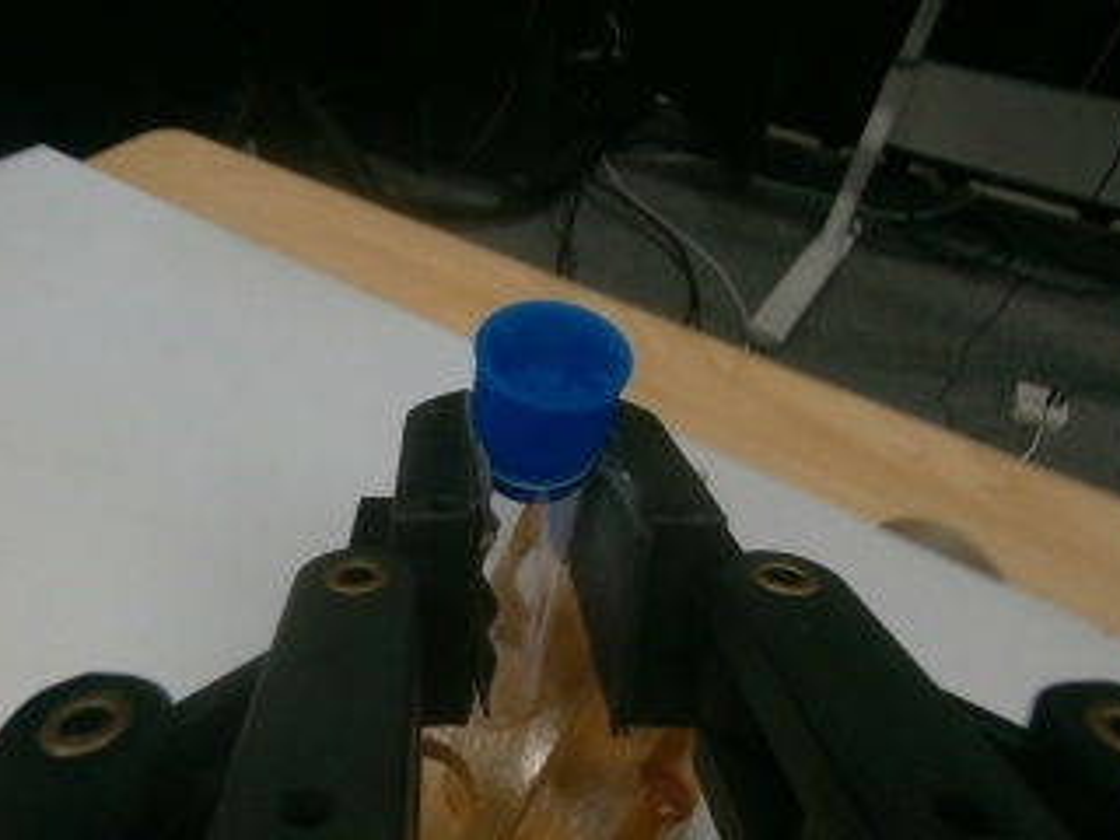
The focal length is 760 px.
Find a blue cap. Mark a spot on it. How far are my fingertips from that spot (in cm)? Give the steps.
Where the fingertips would meet: at (510, 463), depth ≈ 11.2 cm
Blue cap: at (551, 348), depth ≈ 8.3 cm
Ahead = object depth - fingertip depth = 8.3 - 11.2 = -2.9 cm
Right of the fingertips ≈ 0.2 cm
Down from the fingertips ≈ -1.4 cm
Total distance = √(ahead² + right² + down²) = √((-2.9)² + 0.2² + (-1.4)²) = 3.2 cm
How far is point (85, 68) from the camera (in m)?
1.200
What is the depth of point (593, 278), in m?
1.505
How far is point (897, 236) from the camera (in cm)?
163.1
